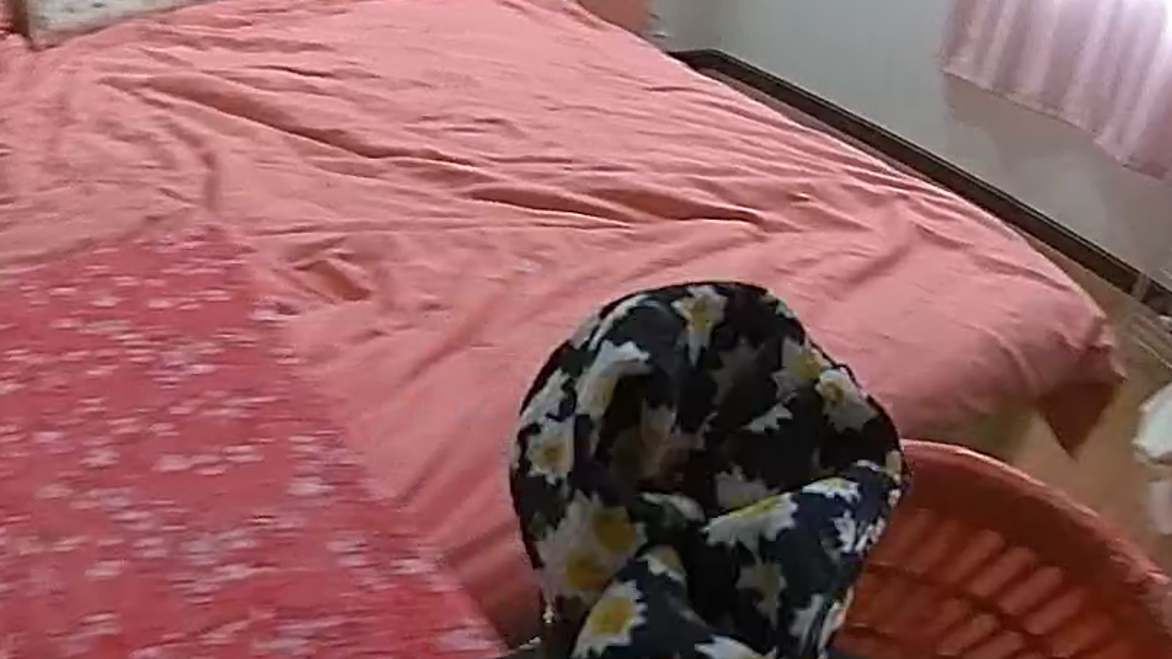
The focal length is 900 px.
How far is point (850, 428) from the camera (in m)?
0.11
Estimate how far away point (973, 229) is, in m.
1.24
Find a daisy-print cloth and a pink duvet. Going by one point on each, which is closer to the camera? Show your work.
Daisy-print cloth: at (702, 470), depth ≈ 10.6 cm
Pink duvet: at (444, 169), depth ≈ 115.9 cm
Compare the depths: 10.6 < 115.9
Closer to the camera: daisy-print cloth
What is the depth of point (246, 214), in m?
0.99
